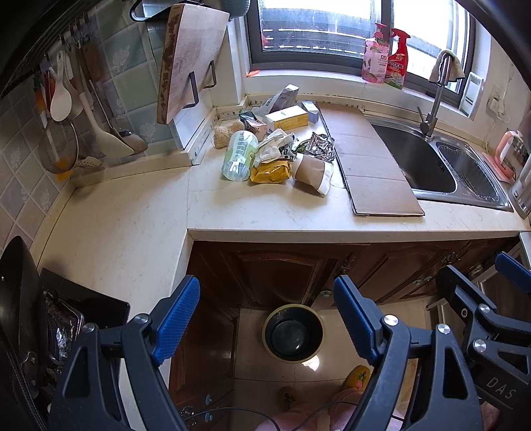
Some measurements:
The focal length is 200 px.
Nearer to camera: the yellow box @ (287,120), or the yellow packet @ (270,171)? The yellow packet is closer.
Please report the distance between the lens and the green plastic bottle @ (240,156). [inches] That's 14.8 inches.
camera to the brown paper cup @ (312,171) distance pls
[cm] Maybe 36.4 centimeters.
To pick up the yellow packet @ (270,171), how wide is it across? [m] 0.044 meters, roughly.
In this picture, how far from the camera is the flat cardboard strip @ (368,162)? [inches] Its depth is about 16.5 inches.
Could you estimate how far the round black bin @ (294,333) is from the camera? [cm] The camera is 87.5 centimeters from the round black bin @ (294,333).
